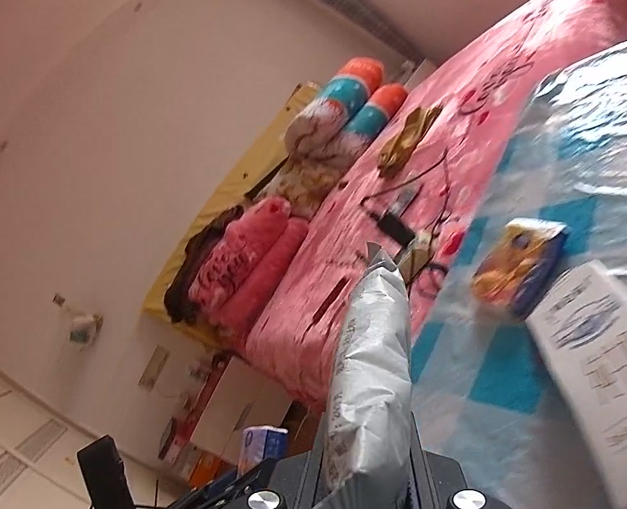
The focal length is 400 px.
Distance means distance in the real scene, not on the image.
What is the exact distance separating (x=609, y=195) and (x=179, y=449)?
2110 millimetres

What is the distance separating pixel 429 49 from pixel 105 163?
8.095 ft

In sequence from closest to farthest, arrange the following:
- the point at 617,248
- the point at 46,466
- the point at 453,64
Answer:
1. the point at 617,248
2. the point at 46,466
3. the point at 453,64

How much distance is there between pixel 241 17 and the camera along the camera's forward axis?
2721mm

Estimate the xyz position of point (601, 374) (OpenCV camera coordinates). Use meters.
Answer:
(0.118, 0.046, 0.126)

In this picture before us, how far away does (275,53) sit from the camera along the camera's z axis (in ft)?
9.062

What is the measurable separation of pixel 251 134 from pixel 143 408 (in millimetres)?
1861

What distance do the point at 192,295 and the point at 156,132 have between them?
1.272 m

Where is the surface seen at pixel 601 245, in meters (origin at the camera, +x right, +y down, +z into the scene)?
(0.177, -0.013, 0.202)

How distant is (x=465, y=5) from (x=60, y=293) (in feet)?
10.578

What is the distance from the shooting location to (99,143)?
2.270 m

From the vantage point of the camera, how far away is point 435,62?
2.732 metres

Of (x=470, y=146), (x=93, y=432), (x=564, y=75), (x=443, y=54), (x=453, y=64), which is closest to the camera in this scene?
(x=564, y=75)

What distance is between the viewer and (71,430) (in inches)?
73.60

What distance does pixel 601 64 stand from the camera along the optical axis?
31.2 centimetres

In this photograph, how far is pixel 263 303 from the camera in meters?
1.828

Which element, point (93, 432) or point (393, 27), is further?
point (393, 27)

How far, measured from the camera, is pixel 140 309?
2.191 meters

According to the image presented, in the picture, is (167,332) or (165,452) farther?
(167,332)

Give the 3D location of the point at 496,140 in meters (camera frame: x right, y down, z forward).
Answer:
(0.338, -0.231, 0.684)

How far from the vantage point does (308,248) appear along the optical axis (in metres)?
1.781

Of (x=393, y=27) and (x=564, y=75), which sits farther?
(x=393, y=27)

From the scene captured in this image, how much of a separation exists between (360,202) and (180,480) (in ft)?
5.958
